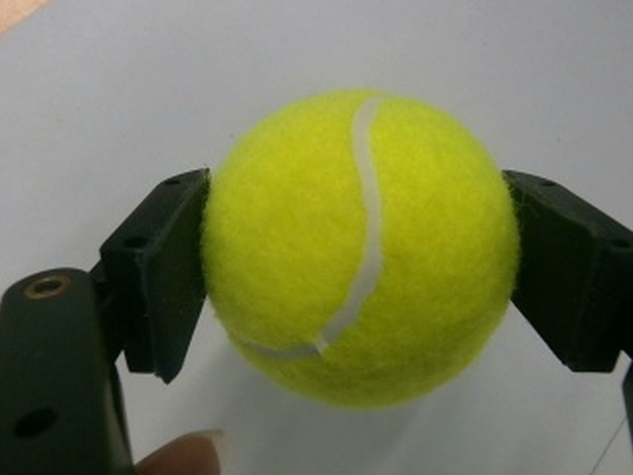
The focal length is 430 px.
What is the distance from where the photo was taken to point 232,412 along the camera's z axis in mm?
149

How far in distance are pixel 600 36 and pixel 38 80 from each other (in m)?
0.266

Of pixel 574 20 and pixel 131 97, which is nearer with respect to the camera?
pixel 131 97

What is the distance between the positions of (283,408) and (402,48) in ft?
0.545

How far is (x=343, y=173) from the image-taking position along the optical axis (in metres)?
0.081

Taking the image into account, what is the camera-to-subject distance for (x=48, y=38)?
193mm

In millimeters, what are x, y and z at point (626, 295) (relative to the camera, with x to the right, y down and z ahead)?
(56, 11, 76)

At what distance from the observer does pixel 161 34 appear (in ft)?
0.644

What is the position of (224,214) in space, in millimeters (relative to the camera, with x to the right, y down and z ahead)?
(-19, -5, 91)

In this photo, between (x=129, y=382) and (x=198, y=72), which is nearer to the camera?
(x=129, y=382)

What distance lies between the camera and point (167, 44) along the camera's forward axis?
19.5cm

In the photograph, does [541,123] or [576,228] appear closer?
[576,228]

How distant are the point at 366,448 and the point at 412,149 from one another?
0.111 m

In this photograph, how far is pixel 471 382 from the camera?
6.16 inches

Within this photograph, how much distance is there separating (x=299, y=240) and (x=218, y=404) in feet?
0.311

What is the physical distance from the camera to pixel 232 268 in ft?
0.291

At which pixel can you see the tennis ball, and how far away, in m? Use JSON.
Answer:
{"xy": [359, 246], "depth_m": 0.079}

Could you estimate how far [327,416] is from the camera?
5.92 inches
